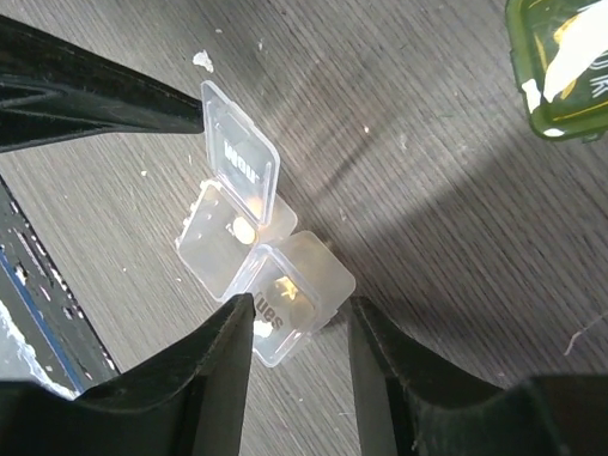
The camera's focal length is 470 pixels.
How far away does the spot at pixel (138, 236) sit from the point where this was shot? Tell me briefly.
Roughly 22.2 cm.

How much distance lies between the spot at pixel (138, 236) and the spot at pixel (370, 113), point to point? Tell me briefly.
That's roughly 13.8 cm.

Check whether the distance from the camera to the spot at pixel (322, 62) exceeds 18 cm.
No

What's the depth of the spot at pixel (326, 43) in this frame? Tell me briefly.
13.4 cm.

